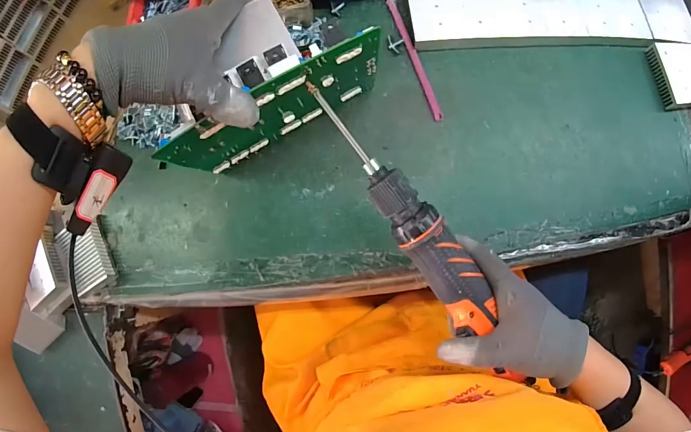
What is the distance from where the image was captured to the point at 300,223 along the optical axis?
1.346 feet

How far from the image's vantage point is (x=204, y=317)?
2.692 ft

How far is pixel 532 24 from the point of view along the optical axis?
1.237 feet

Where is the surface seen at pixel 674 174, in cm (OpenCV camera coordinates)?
(40.1, -4.3, 36.4)

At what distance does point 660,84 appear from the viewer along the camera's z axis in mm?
369

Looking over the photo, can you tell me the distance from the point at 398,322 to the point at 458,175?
232 millimetres

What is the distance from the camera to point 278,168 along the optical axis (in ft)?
1.377

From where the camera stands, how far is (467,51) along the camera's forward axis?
1.316ft

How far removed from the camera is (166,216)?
428 millimetres

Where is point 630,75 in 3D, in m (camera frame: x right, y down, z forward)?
(0.357, -0.172, 0.383)

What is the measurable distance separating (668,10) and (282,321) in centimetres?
68.8

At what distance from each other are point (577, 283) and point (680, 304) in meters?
0.529

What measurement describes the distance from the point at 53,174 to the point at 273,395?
0.425 m

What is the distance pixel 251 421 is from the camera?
0.814 meters

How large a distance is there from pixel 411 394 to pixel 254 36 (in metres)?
0.333

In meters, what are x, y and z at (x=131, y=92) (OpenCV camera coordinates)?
(-0.140, -0.076, 0.223)

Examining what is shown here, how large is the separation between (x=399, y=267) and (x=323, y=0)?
0.316 metres

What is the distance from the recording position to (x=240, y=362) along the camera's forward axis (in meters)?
0.831

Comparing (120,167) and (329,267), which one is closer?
(120,167)
